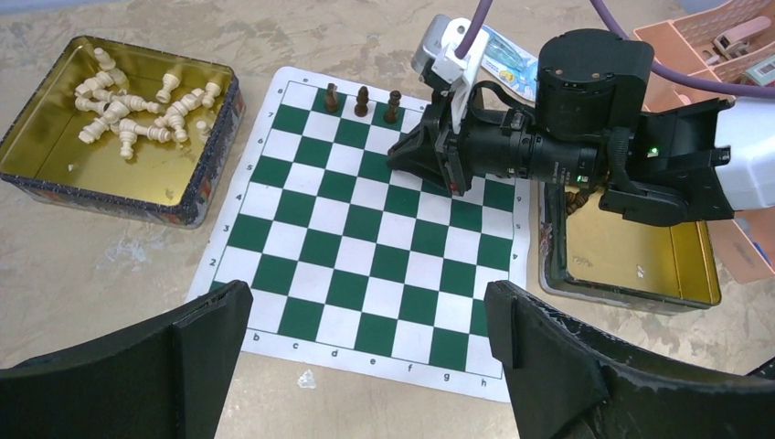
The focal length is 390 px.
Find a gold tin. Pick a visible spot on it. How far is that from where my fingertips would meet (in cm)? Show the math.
Where the fingertips would meet: pixel (372, 289), depth ~ 14.8 cm
Gold tin: pixel (620, 262), depth ~ 45.1 cm
Ahead = object depth - fingertip depth = 45.1 - 14.8 = 30.3 cm
Right of the fingertips ~ 27.0 cm
Down from the fingertips ~ 2.1 cm
Distance = sqrt(ahead**2 + right**2 + down**2) = sqrt(30.3**2 + 27.0**2 + 2.1**2) = 40.6 cm
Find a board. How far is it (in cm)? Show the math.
Position in the image: (366, 255)
Edge pixels: (225, 201), (526, 260)
Span in pixels = sqrt((526 - 225)**2 + (260 - 201)**2) = 307 px
Physical span ~ 33.2 cm
Depth = focal length * physical span / span in pixels = 390 * 33.2 / 307 = 42.2 cm
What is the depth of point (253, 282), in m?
0.39
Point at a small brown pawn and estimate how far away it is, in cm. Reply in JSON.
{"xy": [362, 101], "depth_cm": 45.6}
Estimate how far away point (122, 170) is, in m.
0.41
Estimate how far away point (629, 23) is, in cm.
62.7
